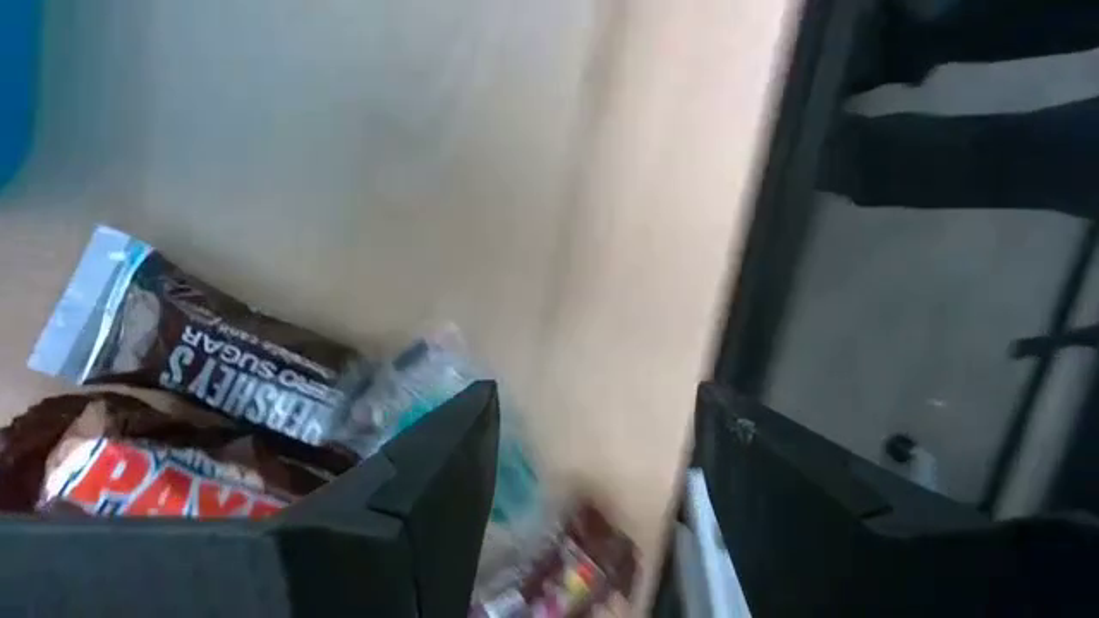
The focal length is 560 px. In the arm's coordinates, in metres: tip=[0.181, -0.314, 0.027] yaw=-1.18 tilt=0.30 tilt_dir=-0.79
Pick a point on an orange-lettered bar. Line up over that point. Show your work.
Orange-lettered bar: at (119, 472)
Going straight down, the gripper lands at: (553, 355)
Gap right in the picture ≈ -0.090 m
Gap up in the picture ≈ -0.007 m
Picture right, in the arm's axes = (cos(yaw), sin(yaw)) = (cos(-1.18), sin(-1.18)) = (0.381, -0.925)
Picture up, in the arm's axes = (-sin(yaw), cos(yaw)) = (0.925, 0.381)
Move = gap right × picture right + gap up × picture up = -0.090 × (0.381, -0.925) + (-0.007) × (0.925, 0.381) = (-0.041, 0.081) m
Goal = tip + move = (0.181, -0.314) + (-0.041, 0.081) = (0.140, -0.233) m
Distance to move = √((-0.041)² + 0.081²) = 0.091 m
Lined up already (within 0.02 m)? 0.091 ≥ 0.02, so no
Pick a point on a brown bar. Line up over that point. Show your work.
Brown bar: at (205, 351)
Going straight down, the gripper lands at: (553, 355)
Gap right in the picture ≈ -0.077 m
Gap up in the picture ≈ 0.011 m
Picture right, in the arm's axes = (cos(yaw), sin(yaw)) = (cos(-1.18), sin(-1.18)) = (0.381, -0.925)
Picture up, in the arm's axes = (-sin(yaw), cos(yaw)) = (0.925, 0.381)
Move = gap right × picture right + gap up × picture up = -0.077 × (0.381, -0.925) + 0.011 × (0.925, 0.381) = (-0.019, 0.075) m
Goal = tip + move = (0.181, -0.314) + (-0.019, 0.075) = (0.162, -0.239) m
Distance to move = √((-0.019)² + 0.075²) = 0.077 m
Lined up already (within 0.02 m)? 0.077 ≥ 0.02, so no
